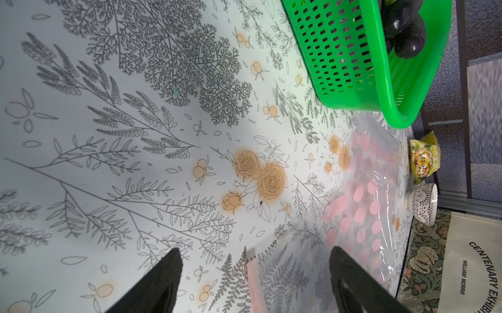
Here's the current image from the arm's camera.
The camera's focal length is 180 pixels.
> Considering only vertical motion in the image, which direction moves the gripper toward the glossy dark purple eggplant near 412,39?
Options: down | up
up
> Toward the green basket near 359,79, how far does the glossy dark purple eggplant near 412,39 need to go in each camera direction: left/right, up/down, forward/back?
Options: right by 5.0 in, then down by 3.5 in, then back by 3.1 in | left by 5.0 in, then up by 3.5 in, then back by 3.1 in | right by 5.0 in, then up by 3.5 in, then back by 3.1 in | left by 5.0 in, then down by 3.5 in, then back by 3.1 in
left by 5.0 in, then down by 3.5 in, then back by 3.1 in
